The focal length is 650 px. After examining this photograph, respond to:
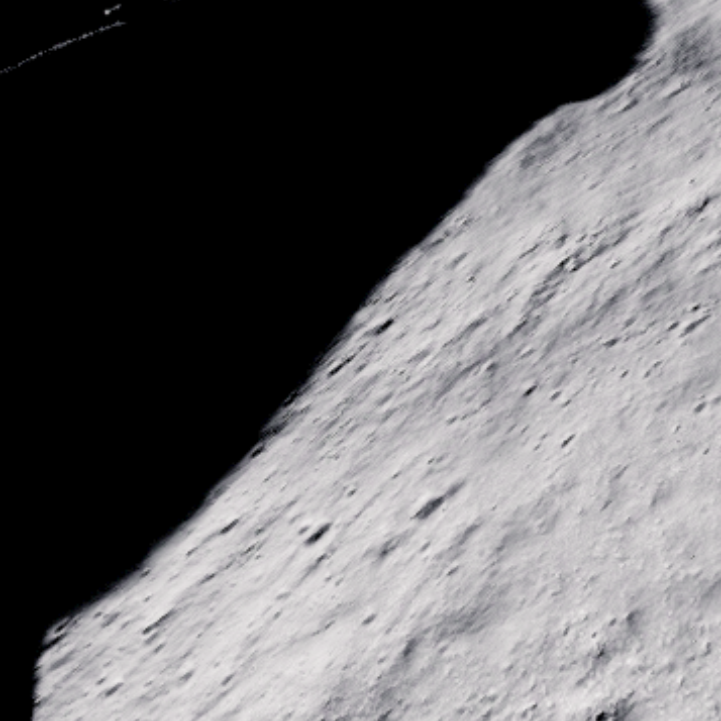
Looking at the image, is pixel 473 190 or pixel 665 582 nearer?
pixel 665 582

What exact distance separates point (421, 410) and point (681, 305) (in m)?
7.24

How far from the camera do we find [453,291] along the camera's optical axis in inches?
876

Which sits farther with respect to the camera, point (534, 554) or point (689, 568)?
point (534, 554)

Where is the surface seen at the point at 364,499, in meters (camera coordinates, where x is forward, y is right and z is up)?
(16.74, 0.15, -3.34)

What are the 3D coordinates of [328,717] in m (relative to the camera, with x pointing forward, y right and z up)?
(12.36, -0.52, -6.15)

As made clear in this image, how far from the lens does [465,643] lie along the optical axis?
1160 cm

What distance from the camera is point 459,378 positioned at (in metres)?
18.1

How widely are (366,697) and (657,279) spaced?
11371 mm

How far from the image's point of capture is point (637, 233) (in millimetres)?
18005

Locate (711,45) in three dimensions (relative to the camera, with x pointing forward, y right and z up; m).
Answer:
(26.59, 15.81, 14.17)

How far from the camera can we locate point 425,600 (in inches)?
510

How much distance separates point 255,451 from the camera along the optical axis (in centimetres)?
2233

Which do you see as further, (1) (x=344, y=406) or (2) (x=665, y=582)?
(1) (x=344, y=406)

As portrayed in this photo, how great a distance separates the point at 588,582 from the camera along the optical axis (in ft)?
35.5

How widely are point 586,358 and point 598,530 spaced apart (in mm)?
4960

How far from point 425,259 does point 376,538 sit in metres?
13.1

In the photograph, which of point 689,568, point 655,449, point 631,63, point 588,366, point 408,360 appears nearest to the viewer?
point 689,568

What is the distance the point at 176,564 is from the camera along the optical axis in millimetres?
19970

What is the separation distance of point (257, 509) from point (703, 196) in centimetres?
1565

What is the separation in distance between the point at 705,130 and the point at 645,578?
1686 cm

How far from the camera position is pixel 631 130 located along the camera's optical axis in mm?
23925

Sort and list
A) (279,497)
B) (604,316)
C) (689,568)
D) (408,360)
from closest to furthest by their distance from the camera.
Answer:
(689,568), (604,316), (279,497), (408,360)
